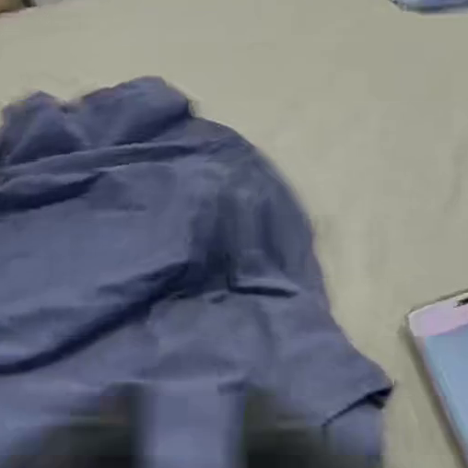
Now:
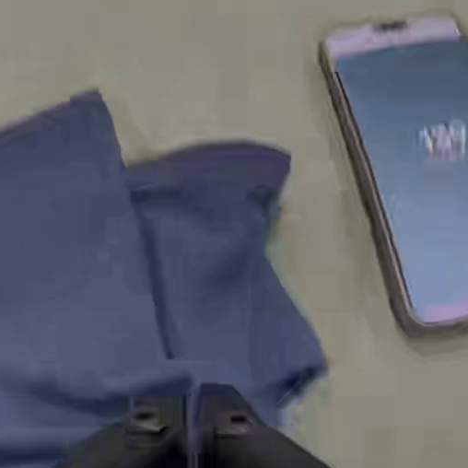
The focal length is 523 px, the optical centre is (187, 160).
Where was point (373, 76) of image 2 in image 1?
[461, 355]
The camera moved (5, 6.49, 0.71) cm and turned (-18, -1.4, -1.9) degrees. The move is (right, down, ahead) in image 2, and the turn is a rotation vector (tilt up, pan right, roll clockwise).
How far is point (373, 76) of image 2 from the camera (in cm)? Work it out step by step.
Same point in image 1: (461, 355)
Lens distortion: too large to triangulate
Depth by eye: about 22.2 cm
